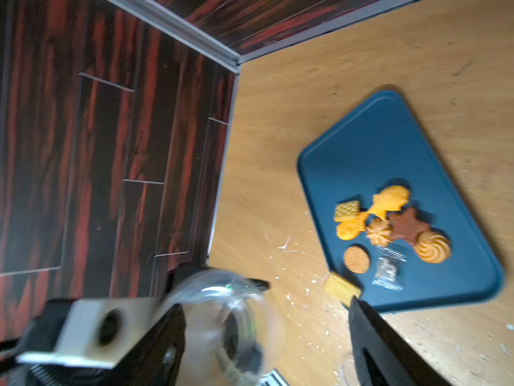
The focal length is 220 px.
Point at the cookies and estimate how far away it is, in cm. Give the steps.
Location: (379, 232)
Edge pixels: (378, 245), (379, 219)
Size in pixels = sqrt((379 - 378)^2 + (245 - 219)^2) = 26 px
Physical size ≈ 3.9 cm
Depth = focal length * physical size / size in pixels = 220 * 3.9 / 26 = 33.0 cm
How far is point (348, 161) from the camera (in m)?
0.398
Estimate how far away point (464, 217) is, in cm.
27.7
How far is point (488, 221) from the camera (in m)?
0.263
